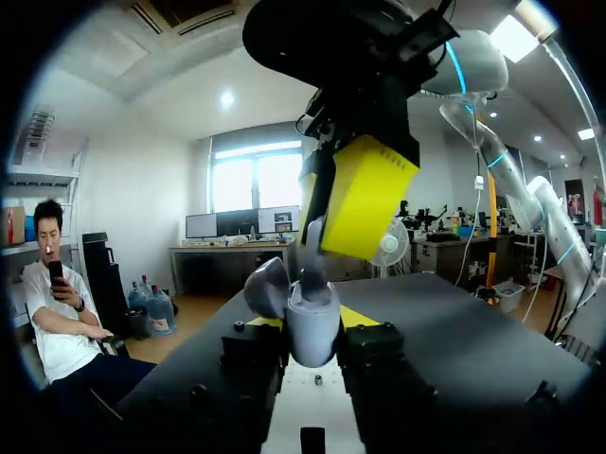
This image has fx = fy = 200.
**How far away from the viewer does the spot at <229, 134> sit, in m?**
2.898 metres

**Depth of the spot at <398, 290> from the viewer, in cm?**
52.7 centimetres

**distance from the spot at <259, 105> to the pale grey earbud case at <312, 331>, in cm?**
289.0 centimetres

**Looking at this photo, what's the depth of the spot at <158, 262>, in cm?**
208.9 centimetres

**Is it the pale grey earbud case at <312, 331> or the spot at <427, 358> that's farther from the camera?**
the spot at <427, 358>

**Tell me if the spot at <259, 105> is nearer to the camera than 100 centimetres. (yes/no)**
no

